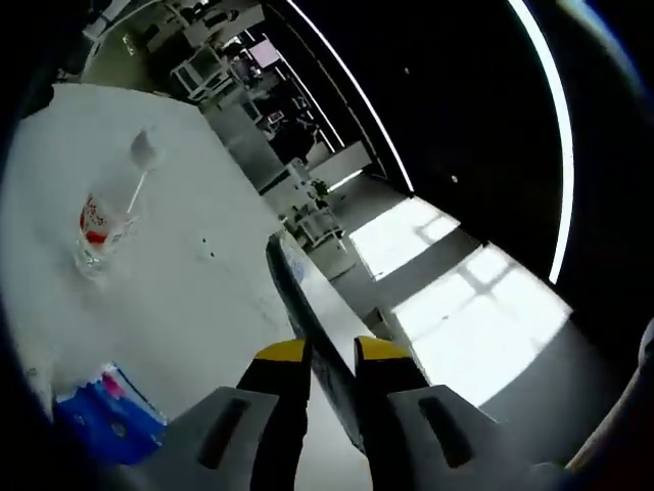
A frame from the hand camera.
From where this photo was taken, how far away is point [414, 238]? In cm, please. 368.1 cm from the camera.
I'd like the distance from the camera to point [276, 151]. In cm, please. Close to 240.8 cm.
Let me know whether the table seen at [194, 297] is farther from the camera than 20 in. nope
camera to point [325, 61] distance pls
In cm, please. Point [325, 61] sits about 384.7 cm away.
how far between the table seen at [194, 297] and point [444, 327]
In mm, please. Around 2651 mm, point to point.
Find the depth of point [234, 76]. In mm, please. I'd estimate 2306 mm.
